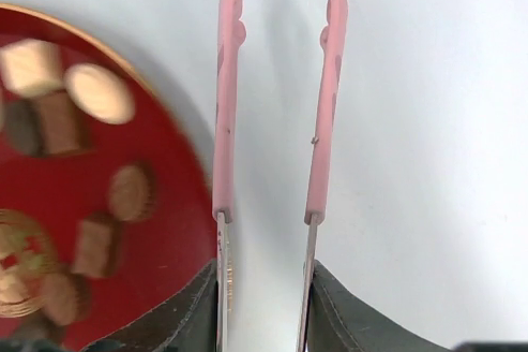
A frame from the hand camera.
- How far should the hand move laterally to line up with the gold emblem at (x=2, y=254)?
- About 0.167 m to the left.
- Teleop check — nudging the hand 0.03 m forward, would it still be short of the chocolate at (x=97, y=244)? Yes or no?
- yes
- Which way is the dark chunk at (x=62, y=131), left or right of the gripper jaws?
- Left, I think.
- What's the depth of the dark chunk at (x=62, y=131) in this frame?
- Roughly 0.234 m.
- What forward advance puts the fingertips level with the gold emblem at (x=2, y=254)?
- Still 0.068 m.
